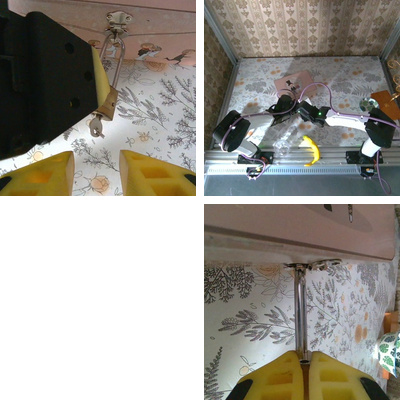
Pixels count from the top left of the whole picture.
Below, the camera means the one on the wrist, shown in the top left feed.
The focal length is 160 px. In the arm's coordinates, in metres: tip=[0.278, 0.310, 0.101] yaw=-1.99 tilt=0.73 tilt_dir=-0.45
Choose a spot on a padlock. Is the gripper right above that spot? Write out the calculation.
Padlock: at (108, 105)
Spot straight below the gripper: (94, 152)
Offset right in the image ≈ 0.010 m
Offset up in the image ≈ 0.037 m
Image right, in the arm's axes = (cos(yaw), sin(yaw)) = (cos(-1.99), sin(-1.99)) = (-0.407, -0.913)
Image up, in the arm's axes = (-sin(yaw), cos(yaw)) = (0.913, -0.407)
Move = offset right * image right + offset up * image up = 0.010 * (-0.407, -0.913) + 0.037 * (0.913, -0.407) = (0.030, -0.024) m
New position = tip + move = (0.278, 0.310) + (0.030, -0.024) = (0.308, 0.286) m
Length of the move = sqrt(0.030^2 + (-0.024)^2) = 0.038 m
Lined up (within 0.02 m)? 0.038 >= 0.02, so no
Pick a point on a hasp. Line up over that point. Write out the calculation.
Hasp: at (118, 18)
Spot straight below the gripper: (94, 152)
Offset right in the image ≈ 0.021 m
Offset up in the image ≈ 0.109 m
Image right, in the arm's axes = (cos(yaw), sin(yaw)) = (cos(-1.99), sin(-1.99)) = (-0.407, -0.913)
Image up, in the arm's axes = (-sin(yaw), cos(yaw)) = (0.913, -0.407)
Move = offset right * image right + offset up * image up = 0.021 * (-0.407, -0.913) + 0.109 * (0.913, -0.407) = (0.091, -0.064) m
New position = tip + move = (0.278, 0.310) + (0.091, -0.064) = (0.369, 0.246) m
Length of the move = sqrt(0.091^2 + (-0.064)^2) = 0.111 m
Lined up before the move (within 0.02 m)? 0.111 >= 0.02, so no
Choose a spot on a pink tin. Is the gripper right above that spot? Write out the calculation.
Pink tin: at (168, 24)
Spot straight below the gripper: (94, 152)
Offset right in the image ≈ 0.064 m
Offset up in the image ≈ 0.106 m
Image right, in the arm's axes = (cos(yaw), sin(yaw)) = (cos(-1.99), sin(-1.99)) = (-0.407, -0.913)
Image up, in the arm's axes = (-sin(yaw), cos(yaw)) = (0.913, -0.407)
Move = offset right * image right + offset up * image up = 0.064 * (-0.407, -0.913) + 0.106 * (0.913, -0.407) = (0.071, -0.102) m
New position = tip + move = (0.278, 0.310) + (0.071, -0.102) = (0.349, 0.208) m
Length of the move = sqrt(0.071^2 + (-0.102)^2) = 0.124 m
Lined up (within 0.02 m)? 0.124 >= 0.02, so no
